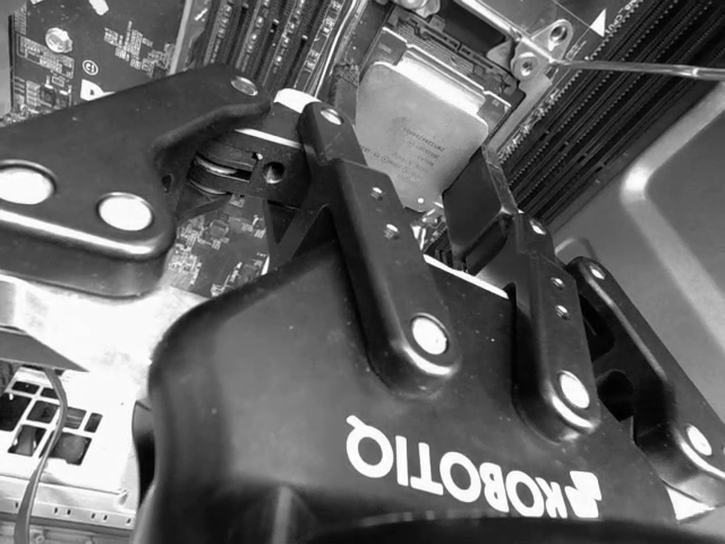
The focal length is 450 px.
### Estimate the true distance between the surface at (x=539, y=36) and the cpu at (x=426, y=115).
Around 0.057 m, point to point.

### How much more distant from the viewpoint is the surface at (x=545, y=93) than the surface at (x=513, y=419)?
Roughly 0.098 m.

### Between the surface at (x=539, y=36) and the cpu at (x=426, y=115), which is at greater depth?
The surface at (x=539, y=36) is the more distant one.

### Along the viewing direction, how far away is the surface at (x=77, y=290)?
The depth is 0.058 m.

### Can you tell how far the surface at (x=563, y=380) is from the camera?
Close to 0.069 m.

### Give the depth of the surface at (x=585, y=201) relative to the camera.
About 0.196 m from the camera.

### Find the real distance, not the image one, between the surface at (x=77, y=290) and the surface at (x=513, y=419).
Roughly 0.063 m.

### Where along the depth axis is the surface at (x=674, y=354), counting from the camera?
About 0.145 m.

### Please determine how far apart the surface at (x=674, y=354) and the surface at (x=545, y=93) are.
I get 0.100 m.

